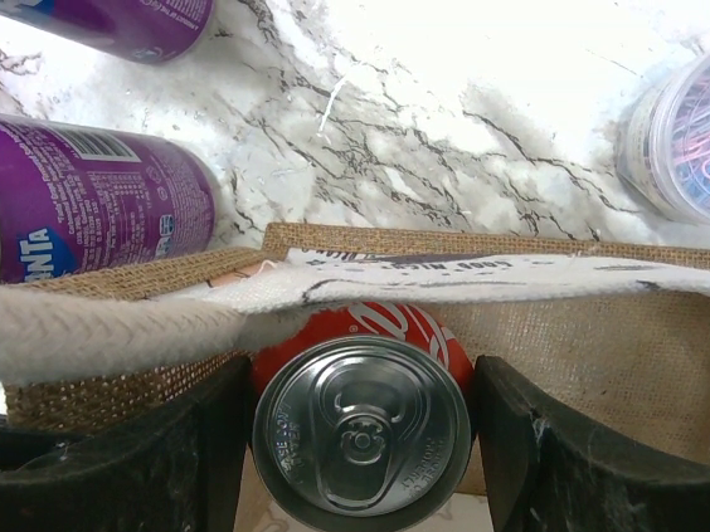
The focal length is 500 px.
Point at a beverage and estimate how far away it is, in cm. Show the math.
Location: (363, 439)
Edge pixels: (256, 418), (470, 421)
Apparent size = √((470 - 256)² + (421 - 418)²) = 214 px
True size ≈ 5.4 cm
Depth = focal length × true size / apparent size = 500 × 5.4 / 214 = 12.6 cm
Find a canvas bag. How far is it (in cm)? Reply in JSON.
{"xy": [681, 370], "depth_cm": 21.8}
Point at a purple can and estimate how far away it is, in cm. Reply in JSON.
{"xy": [79, 200], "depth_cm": 14.8}
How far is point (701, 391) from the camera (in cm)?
21.8
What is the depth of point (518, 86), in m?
0.204
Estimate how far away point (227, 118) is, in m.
0.225
